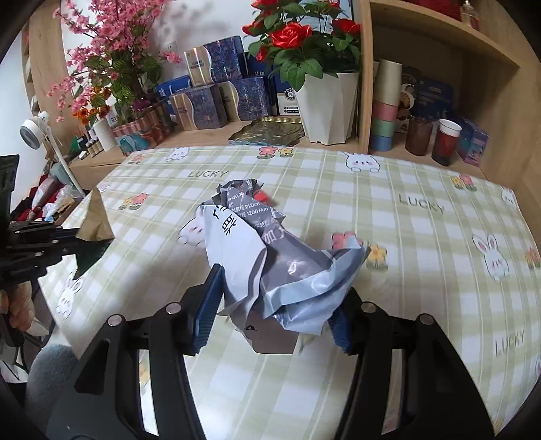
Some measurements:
Which is the far one, pixel column 213, row 372 or pixel column 248, row 284?
Options: pixel column 248, row 284 | pixel column 213, row 372
-> pixel column 213, row 372
please estimate depth for pixel column 375, row 275
Options: 0.214 meters | 0.456 meters | 0.968 meters
-> 0.214 meters
i need the depth for pixel column 184, row 252
Options: 0.273 meters | 0.492 meters | 0.084 meters | 0.152 meters
-> 0.273 meters
